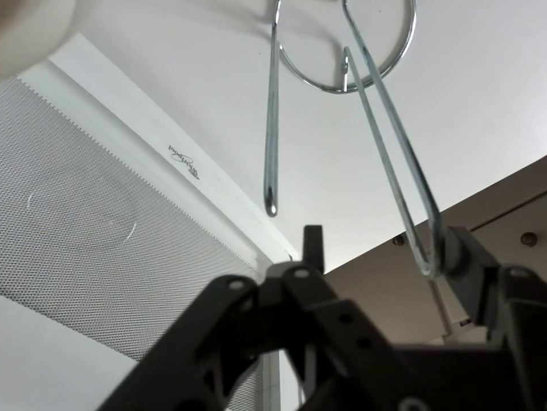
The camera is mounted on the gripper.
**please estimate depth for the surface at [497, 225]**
825 millimeters

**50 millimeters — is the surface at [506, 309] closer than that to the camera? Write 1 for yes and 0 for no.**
0

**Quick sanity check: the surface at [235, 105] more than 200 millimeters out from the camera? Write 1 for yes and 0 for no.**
1

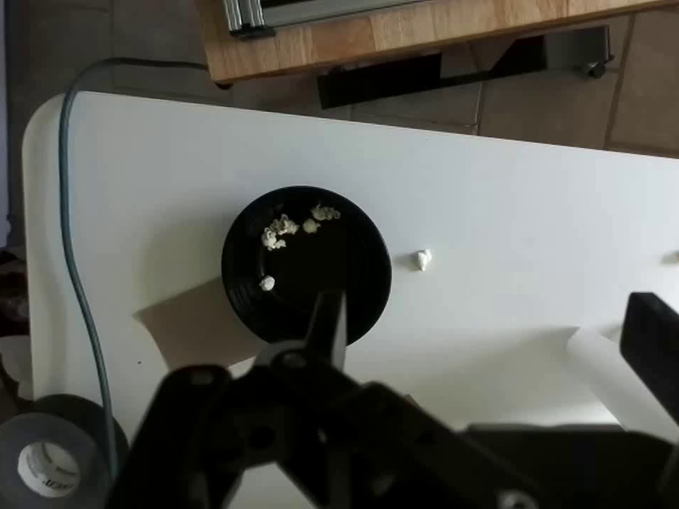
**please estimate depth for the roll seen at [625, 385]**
448 millimeters

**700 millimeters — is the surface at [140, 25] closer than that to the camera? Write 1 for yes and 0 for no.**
0

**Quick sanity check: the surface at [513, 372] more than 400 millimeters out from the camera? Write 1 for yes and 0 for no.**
1

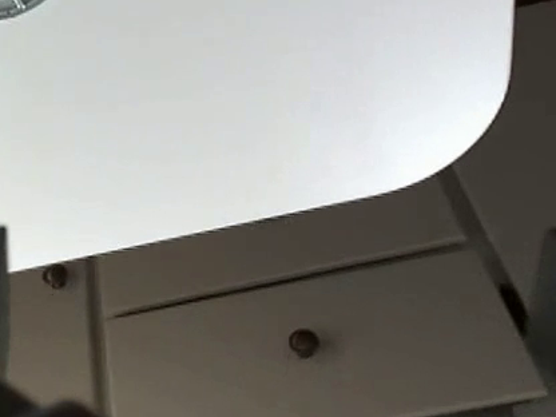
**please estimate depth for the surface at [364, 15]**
551 millimeters

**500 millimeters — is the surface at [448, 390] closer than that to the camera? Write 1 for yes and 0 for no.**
0

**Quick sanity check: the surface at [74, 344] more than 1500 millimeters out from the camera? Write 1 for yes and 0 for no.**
0

